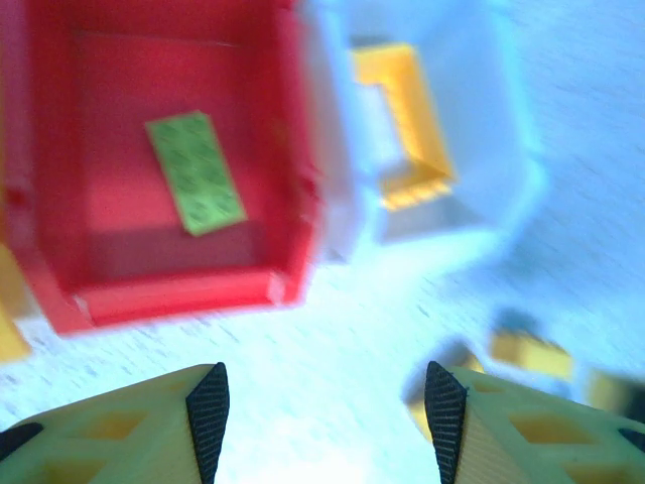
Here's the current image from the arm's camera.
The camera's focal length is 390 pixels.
The gripper is lined up with the lime green lego at column 184, row 140 once it moves 3 inches left and 1 inch up.
Measured at the fingertips, my distance to the yellow frame lego at column 390, row 68 is 9 inches.
The fingertips would draw level with the lime green lego at column 184, row 140 after a forward move of 6 inches.
